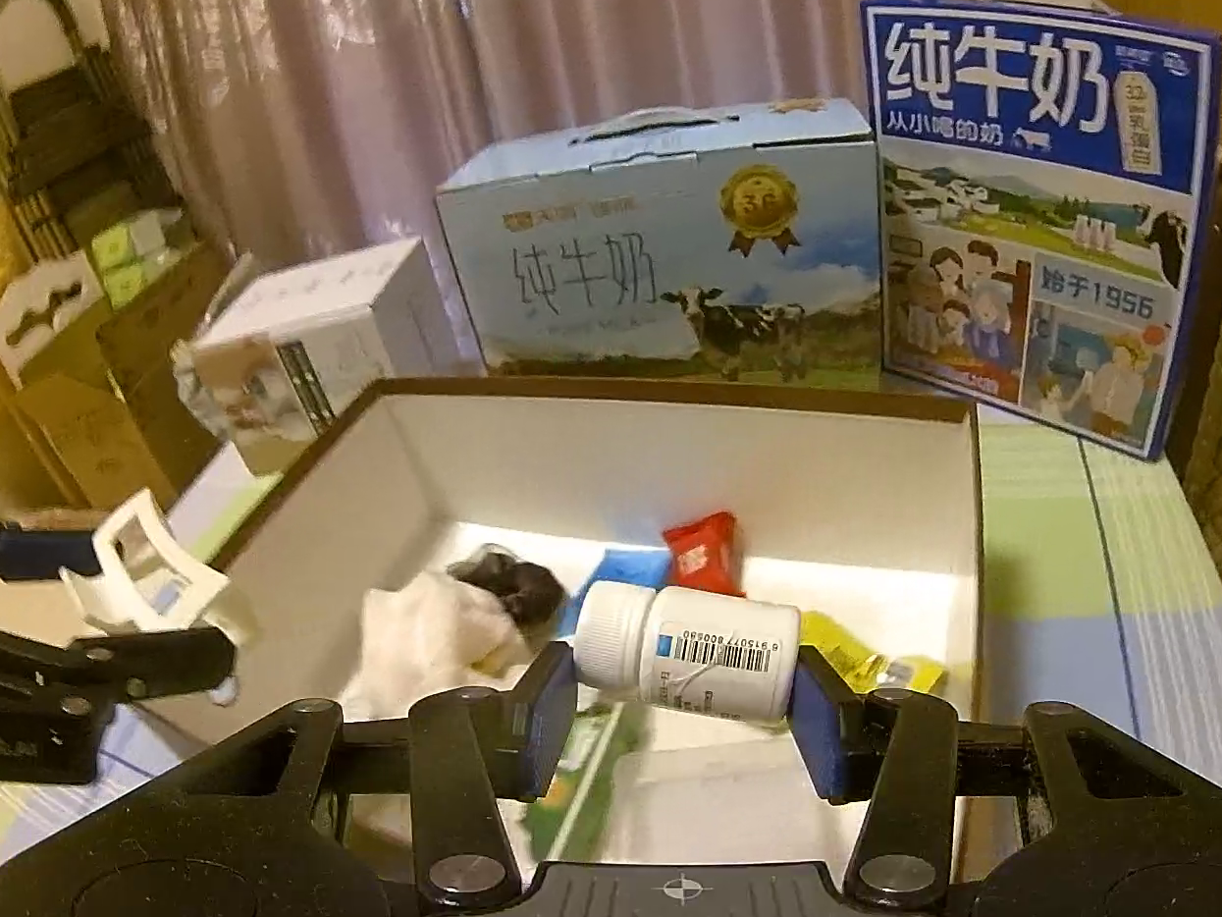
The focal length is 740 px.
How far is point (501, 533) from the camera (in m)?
0.467
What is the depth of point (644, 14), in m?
1.108
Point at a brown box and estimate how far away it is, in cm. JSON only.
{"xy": [96, 394], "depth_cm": 89.1}
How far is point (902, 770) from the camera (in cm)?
7.6
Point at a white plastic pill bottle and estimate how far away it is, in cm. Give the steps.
Position in the image: (691, 650)
Opposite edges: (576, 630), (794, 668)
Size in the image = √((794 − 576)² + (668 − 630)²) = 221 px
Actual size ≈ 3.9 cm
Depth = focal length × actual size / size in the image = 740 × 3.9 / 221 = 13.1 cm
